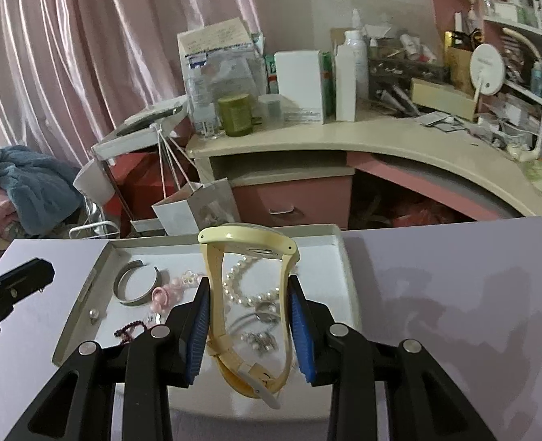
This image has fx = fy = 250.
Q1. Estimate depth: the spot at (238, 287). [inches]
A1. 9.7 in

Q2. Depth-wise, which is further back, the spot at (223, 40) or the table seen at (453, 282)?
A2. the spot at (223, 40)

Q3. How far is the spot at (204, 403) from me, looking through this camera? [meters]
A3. 0.159 m

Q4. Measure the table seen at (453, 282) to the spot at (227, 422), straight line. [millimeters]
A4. 255 mm

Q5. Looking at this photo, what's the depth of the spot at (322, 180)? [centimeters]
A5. 61.6 cm

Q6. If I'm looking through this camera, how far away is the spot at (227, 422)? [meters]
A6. 0.145 m

